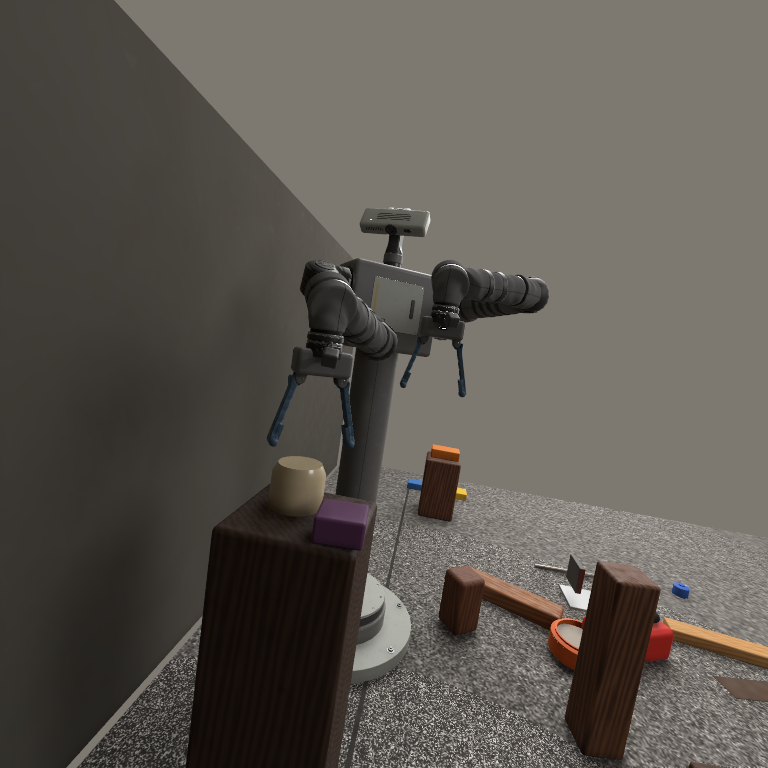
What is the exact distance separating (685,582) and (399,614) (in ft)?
5.791

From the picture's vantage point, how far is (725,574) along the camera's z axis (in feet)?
8.049

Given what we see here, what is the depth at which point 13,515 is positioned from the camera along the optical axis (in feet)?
2.355

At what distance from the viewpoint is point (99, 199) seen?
0.787 m

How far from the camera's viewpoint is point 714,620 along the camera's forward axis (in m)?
1.941

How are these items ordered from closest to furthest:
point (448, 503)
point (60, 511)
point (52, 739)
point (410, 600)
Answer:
point (60, 511) → point (52, 739) → point (410, 600) → point (448, 503)

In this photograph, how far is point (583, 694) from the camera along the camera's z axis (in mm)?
1184

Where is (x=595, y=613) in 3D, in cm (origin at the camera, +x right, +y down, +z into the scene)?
(60.7, 65.8, 118.3)

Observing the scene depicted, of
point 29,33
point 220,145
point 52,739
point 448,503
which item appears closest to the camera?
point 29,33

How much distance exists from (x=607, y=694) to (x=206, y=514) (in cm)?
130.4

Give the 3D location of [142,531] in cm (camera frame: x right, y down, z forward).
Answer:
(-62.7, 38.3, 107.1)

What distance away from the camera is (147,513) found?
1079 mm

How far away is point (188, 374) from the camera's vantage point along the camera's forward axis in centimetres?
116.1

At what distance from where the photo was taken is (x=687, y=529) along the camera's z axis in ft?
10.295

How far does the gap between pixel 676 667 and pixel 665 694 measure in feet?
0.668

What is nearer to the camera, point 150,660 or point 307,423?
point 150,660

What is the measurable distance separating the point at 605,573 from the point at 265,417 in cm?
133.6

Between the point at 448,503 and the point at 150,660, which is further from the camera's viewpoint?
the point at 448,503

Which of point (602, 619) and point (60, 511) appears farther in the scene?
point (602, 619)

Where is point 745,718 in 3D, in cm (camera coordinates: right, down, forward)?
(120.6, 111.6, 137.7)

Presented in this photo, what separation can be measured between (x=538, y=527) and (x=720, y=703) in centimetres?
133.4

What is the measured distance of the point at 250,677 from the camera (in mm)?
725

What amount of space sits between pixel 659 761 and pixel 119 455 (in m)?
1.676
